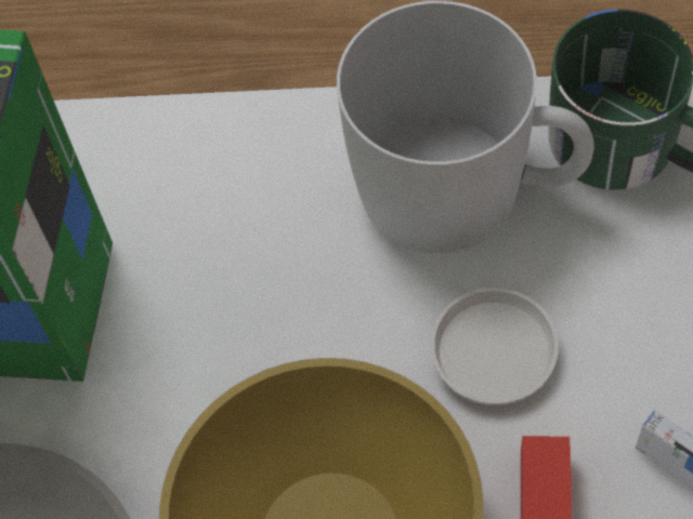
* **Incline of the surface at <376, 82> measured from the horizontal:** 87°
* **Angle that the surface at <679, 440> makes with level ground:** 1°
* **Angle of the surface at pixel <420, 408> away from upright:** 18°
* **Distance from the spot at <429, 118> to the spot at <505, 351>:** 0.146 meters
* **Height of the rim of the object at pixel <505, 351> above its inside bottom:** 0.008 meters
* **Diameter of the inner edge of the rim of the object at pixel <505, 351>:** 0.060 meters
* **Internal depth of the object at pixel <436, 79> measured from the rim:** 0.093 meters
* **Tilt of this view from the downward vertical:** 29°
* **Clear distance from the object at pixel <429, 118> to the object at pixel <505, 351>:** 0.028 meters
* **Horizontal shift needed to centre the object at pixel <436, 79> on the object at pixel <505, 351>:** 0.104 meters
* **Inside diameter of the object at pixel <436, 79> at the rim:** 0.093 meters
